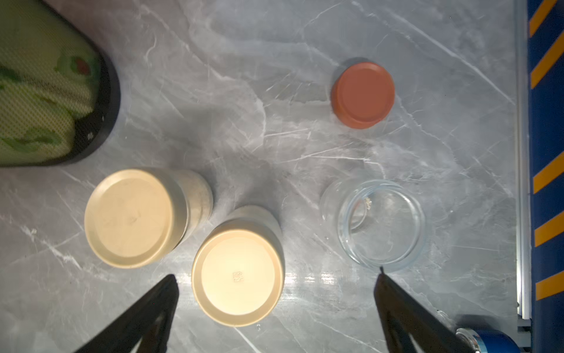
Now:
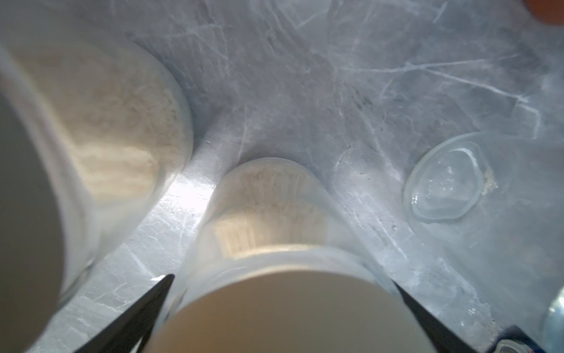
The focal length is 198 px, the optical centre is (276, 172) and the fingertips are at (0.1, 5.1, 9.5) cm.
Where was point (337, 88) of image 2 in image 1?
[273, 170]
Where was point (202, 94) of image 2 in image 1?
[216, 183]
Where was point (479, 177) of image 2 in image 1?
[363, 200]
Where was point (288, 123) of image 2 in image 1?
[254, 189]
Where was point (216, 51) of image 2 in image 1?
[221, 166]
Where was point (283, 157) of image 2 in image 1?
[254, 205]
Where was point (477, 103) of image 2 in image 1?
[343, 165]
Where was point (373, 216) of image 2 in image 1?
[311, 232]
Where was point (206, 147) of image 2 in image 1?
[219, 206]
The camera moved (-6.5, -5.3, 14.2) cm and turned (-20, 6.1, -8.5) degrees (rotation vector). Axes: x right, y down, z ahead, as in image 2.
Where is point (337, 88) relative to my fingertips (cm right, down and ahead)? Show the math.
Match in image 1: (273, 170)
Lens distortion: small
Corrected for the turn = (273, 170) rotated by (20, -6.1, 8.5) degrees = (257, 95)
Disparity in x = 257 - 337 = -80 px
Pixels from centre = 257 - 276 = -19 px
Depth = (focal length × move right - pixels from centre × move ahead) / disparity = (198 × (-6.5) - (-19) × 14.2) / (-80) = (-1287 - (-269.8)) / (-80) = -1017.2 / (-80) = 12.7 cm
Right of the camera ≈ 4.0 cm
Down from the camera ≈ -5.1 cm
Offset = (right, down, depth) - fingertips = (4.0, -5.1, 12.7) - (0.1, 5.1, 9.5) = (3.9, -10.2, 3.2) cm
Between the fingers? no
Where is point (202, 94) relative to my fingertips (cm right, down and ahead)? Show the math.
Match in image 1: (216, 183)
Lens distortion: small, but non-square pixels can throw off triangulation
Depth ≈ 12.2 cm
Right of the camera ≈ -4.5 cm
Down from the camera ≈ -4.5 cm
Offset = (right, down, depth) - fingertips = (-4.5, -4.5, 12.2) - (0.1, 5.1, 9.5) = (-4.6, -9.6, 2.7) cm
Between the fingers? no
